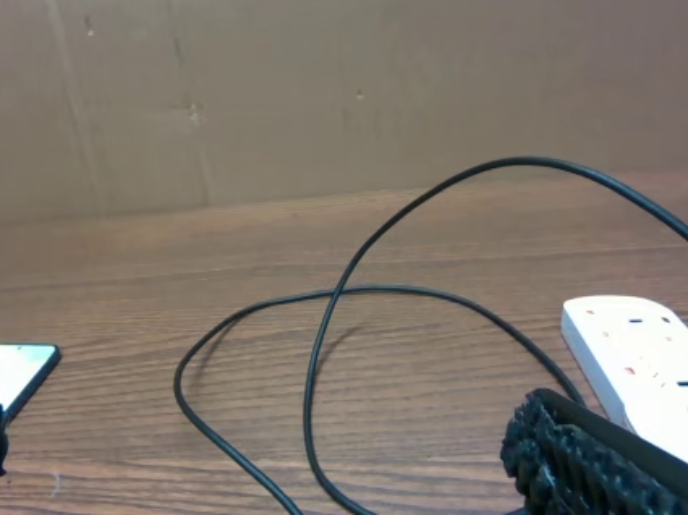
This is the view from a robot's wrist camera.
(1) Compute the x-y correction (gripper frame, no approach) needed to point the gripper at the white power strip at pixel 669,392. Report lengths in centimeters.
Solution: right by 21.2 and down by 12.6
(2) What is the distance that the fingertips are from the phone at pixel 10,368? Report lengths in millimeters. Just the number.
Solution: 384
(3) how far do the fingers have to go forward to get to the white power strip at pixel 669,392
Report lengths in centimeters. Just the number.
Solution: 14.3
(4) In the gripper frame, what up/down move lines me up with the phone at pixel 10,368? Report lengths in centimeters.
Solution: down by 20.5
